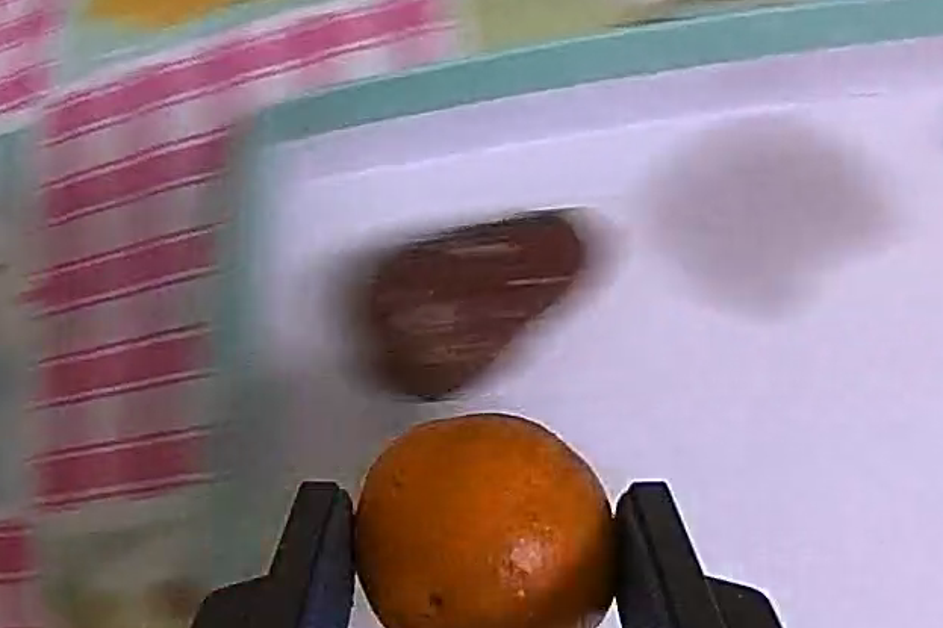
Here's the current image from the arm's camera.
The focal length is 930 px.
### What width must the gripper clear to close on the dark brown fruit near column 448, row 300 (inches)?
Close to 1.1 inches.

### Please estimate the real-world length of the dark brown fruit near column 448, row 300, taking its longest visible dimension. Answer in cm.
Roughly 4.5 centimeters.

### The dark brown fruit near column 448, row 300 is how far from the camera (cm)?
17.9 centimeters, roughly.

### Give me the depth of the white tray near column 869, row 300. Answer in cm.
The camera is 19.0 centimeters from the white tray near column 869, row 300.

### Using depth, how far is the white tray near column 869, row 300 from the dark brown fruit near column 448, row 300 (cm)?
Close to 9.2 centimeters.

